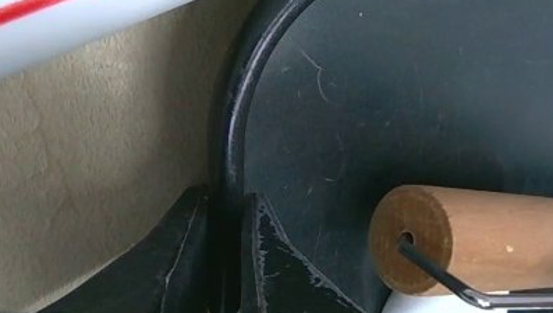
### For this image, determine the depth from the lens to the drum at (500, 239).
~6.8 inches

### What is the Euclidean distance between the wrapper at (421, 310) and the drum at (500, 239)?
~1.8 inches

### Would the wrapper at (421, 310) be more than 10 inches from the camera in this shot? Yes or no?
no

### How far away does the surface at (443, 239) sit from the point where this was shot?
~6.5 inches

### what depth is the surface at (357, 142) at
~6.8 inches

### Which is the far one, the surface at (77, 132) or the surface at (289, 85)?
the surface at (289, 85)

